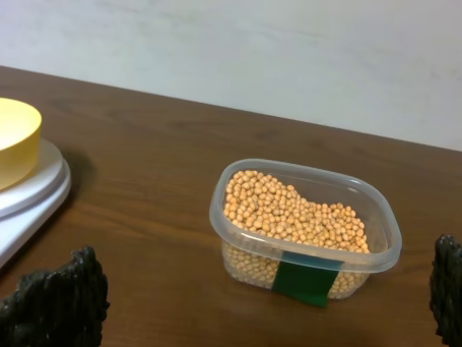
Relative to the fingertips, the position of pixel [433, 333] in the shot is lower.
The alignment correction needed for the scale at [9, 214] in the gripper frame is 213 mm left and 83 mm down.
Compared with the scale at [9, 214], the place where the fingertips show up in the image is lower.
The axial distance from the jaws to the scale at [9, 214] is 159 mm.
